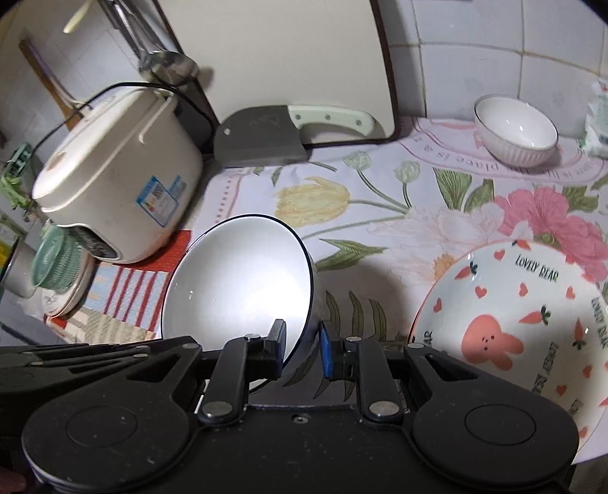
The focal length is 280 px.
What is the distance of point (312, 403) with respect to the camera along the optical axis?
23.1 centimetres

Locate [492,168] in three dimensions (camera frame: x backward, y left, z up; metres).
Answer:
(-0.282, -0.244, 0.120)

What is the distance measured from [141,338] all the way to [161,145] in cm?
26.7

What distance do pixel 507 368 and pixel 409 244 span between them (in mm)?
158

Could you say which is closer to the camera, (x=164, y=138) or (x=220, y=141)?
(x=164, y=138)

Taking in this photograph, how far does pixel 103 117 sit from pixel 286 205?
285 mm

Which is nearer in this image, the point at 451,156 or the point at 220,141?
the point at 451,156

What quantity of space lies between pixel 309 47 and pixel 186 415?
14.50 inches

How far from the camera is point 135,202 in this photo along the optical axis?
0.320 m

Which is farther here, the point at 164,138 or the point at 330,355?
the point at 164,138

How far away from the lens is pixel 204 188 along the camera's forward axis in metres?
0.422

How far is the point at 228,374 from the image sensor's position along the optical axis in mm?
72

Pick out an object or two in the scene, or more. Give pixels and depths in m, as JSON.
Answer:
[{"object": "bowl", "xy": [239, 288], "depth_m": 0.195}, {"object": "bunny-and-carrot plate", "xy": [512, 323], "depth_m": 0.182}]

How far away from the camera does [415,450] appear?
4.4 centimetres

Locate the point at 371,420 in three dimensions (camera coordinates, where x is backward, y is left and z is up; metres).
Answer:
(-0.054, -0.016, -0.035)

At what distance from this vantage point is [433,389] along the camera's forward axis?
62 mm

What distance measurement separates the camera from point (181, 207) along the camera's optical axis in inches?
15.50

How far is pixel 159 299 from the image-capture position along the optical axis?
1.164ft
